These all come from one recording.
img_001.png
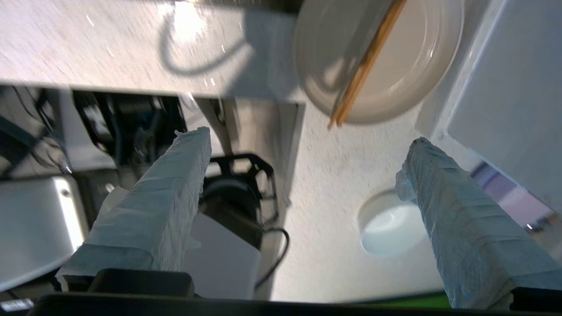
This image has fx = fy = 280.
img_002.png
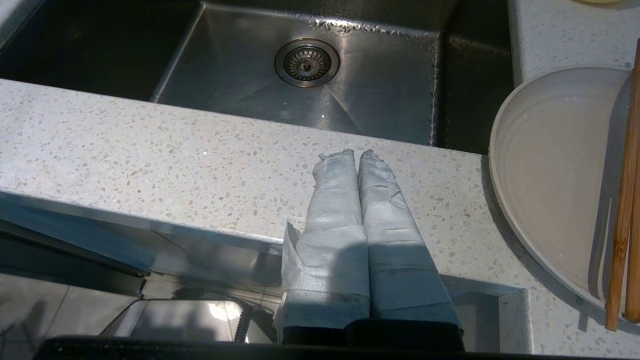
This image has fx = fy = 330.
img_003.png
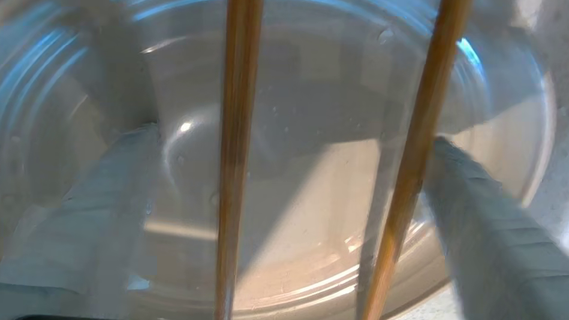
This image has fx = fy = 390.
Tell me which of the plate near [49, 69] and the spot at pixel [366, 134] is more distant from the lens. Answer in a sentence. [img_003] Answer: Of the pair the plate near [49, 69] and the spot at pixel [366, 134], the one farther out is the spot at pixel [366, 134].
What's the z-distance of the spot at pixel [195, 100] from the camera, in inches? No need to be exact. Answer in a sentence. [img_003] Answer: As far as I can tell, the spot at pixel [195, 100] is 5 inches from the camera.
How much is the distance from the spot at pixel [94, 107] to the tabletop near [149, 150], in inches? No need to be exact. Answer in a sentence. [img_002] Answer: The estimated distance from the tabletop near [149, 150] to the spot at pixel [94, 107] is 3 inches.
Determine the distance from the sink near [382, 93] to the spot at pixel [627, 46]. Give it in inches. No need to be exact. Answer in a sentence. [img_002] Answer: The estimated distance from the spot at pixel [627, 46] to the sink near [382, 93] is 12 inches.
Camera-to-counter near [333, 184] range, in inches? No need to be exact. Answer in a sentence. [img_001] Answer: The counter near [333, 184] is at a depth of 18 inches.
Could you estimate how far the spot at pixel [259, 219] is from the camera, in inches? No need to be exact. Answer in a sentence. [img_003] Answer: Looking through the camera, the spot at pixel [259, 219] is about 7 inches away.
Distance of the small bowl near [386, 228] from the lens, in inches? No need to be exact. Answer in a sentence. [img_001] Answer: From the lens, the small bowl near [386, 228] is about 20 inches away.
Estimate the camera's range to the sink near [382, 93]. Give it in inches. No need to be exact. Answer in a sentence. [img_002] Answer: From where the picture was taken, the sink near [382, 93] is about 22 inches away.
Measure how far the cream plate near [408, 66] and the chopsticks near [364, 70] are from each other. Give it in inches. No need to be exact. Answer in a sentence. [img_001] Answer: The distance from the cream plate near [408, 66] to the chopsticks near [364, 70] is 3 inches.
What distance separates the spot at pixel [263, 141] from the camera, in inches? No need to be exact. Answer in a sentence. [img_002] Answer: Along the camera's viewing axis, the spot at pixel [263, 141] is 10 inches out.
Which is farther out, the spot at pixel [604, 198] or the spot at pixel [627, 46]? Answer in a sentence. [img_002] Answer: Comparing the spot at pixel [627, 46] and the spot at pixel [604, 198], the more distant object is the spot at pixel [627, 46].
